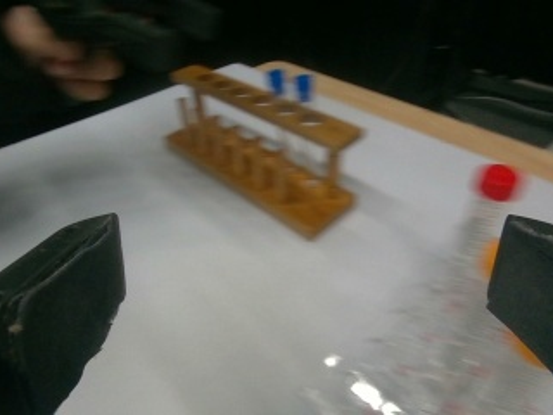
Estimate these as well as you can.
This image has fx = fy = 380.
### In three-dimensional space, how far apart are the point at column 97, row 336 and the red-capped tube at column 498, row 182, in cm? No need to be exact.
19 cm

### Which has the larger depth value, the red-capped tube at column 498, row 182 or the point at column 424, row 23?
The point at column 424, row 23

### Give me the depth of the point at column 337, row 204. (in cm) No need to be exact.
35 cm

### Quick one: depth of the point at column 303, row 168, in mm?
395 mm

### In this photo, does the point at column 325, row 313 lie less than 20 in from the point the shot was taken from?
Yes

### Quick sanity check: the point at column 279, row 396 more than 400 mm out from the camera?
No

